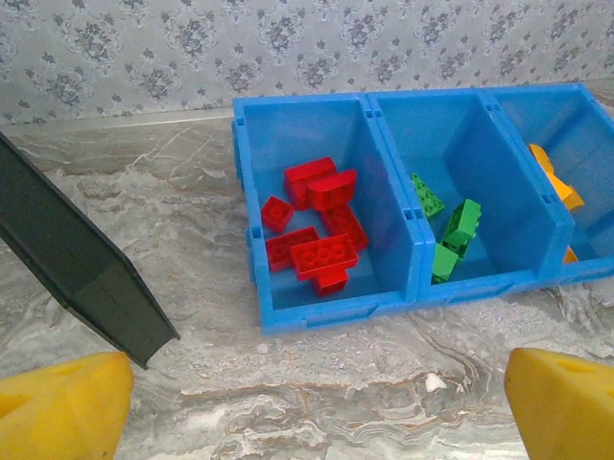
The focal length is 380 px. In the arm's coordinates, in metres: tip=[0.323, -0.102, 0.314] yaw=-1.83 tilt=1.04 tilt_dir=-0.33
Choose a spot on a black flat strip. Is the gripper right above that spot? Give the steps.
Black flat strip: at (77, 268)
Spot straight below the gripper: (279, 449)
Offset right in the image ≈ -0.133 m
Offset up in the image ≈ 0.083 m
Image right, in the arm's axes = (cos(yaw), sin(yaw)) = (cos(-1.83), sin(-1.83)) = (-0.256, -0.967)
Image up, in the arm's axes = (-sin(yaw), cos(yaw)) = (0.967, -0.256)
Move = offset right · image right + offset up · image up = -0.133 · (-0.256, -0.967) + 0.083 · (0.967, -0.256) = (0.114, 0.107) m
New position = tip + move = (0.323, -0.102) + (0.114, 0.107) = (0.437, 0.005) m
Distance to move = √(0.114² + 0.107²) = 0.156 m
Lined up (within 0.02 m)? 0.156 ≥ 0.02, so no
